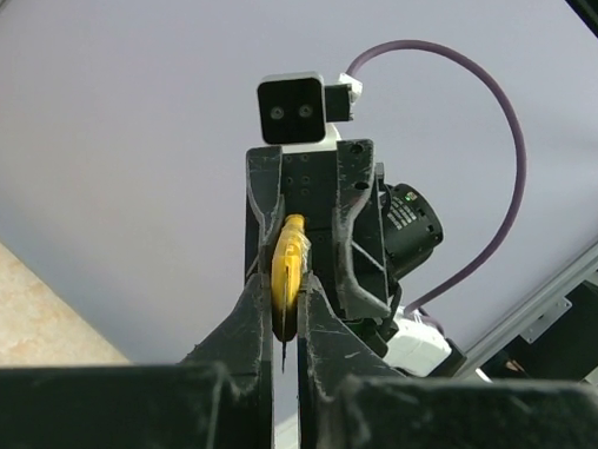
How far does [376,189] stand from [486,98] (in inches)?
23.33

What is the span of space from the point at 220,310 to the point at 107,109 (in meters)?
0.410

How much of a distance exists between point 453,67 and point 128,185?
586mm

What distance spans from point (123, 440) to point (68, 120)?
87.3 cm

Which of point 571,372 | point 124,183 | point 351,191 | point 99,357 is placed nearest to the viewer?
point 351,191

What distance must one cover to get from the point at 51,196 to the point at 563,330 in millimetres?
1031

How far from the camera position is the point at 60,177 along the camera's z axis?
804 millimetres

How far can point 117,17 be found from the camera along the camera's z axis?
0.758 metres

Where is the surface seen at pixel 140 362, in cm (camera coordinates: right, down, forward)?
(-29.7, 25.9, 85.0)

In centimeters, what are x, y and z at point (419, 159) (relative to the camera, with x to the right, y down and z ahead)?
(20.3, -10.9, 78.1)

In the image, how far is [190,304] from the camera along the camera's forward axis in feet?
2.777

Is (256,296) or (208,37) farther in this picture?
(208,37)

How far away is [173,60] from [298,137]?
21.92 inches

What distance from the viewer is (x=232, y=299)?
0.845 meters

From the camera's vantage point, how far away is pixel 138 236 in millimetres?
822

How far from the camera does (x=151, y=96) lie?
781 millimetres

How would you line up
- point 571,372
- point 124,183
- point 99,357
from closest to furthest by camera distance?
point 99,357, point 124,183, point 571,372

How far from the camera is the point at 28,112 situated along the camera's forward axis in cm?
78.4

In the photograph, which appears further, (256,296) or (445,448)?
(256,296)

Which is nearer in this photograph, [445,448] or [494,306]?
[445,448]

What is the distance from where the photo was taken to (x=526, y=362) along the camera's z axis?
97.4 centimetres

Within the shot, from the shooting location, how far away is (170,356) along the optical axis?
2.683ft

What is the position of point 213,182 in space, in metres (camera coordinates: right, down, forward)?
(-0.150, -0.074, 0.806)
